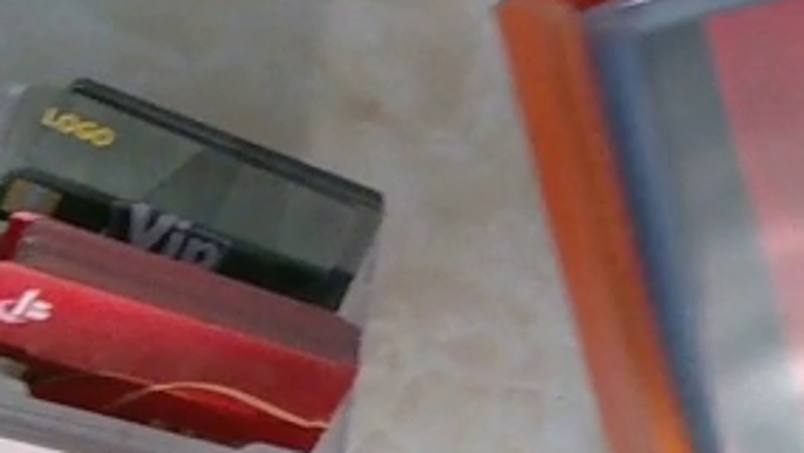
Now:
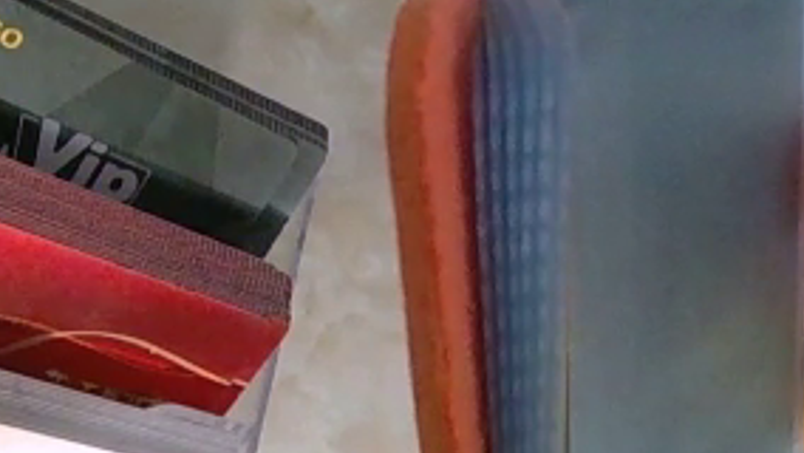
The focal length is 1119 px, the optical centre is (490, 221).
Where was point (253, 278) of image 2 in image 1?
[327, 330]
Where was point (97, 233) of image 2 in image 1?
[185, 296]
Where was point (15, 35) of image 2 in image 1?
[106, 134]
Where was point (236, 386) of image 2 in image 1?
[318, 427]
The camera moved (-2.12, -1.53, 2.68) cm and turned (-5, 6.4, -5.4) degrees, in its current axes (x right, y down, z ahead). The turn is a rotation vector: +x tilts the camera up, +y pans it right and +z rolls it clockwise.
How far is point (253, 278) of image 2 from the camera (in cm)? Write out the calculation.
Match in image 1: (327, 330)
Lens distortion: small
Corrected for the turn = (327, 330) rotated by (5, -6.4, 5.4) degrees = (193, 211)
Parallax in y = 211 − 278 = -67 px
Pixels from centre = 211 − 221 = -10 px
Depth = (focal length × move down − pixels from centre × move ahead) ÷ parallax = (1119 × (-1.53) − (-10) × 2.68) ÷ (-67) = (-1712.07 − (-26.8)) ÷ (-67) = -1685.27 ÷ (-67) = 25.2 cm
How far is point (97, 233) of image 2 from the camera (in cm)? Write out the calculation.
Match in image 1: (185, 296)
Lens distortion: small
Corrected for the turn = (185, 296) rotated by (5, -6.4, 5.4) degrees = (45, 163)
Parallax in y = 163 − 233 = -70 px
Pixels from centre = 163 − 221 = -58 px
Depth = (focal length × move down − pixels from centre × move ahead) ÷ parallax = (1119 × (-1.53) − (-58) × 2.68) ÷ (-70) = (-1712.07 − (-155.44)) ÷ (-70) = -1556.63 ÷ (-70) = 22.2 cm
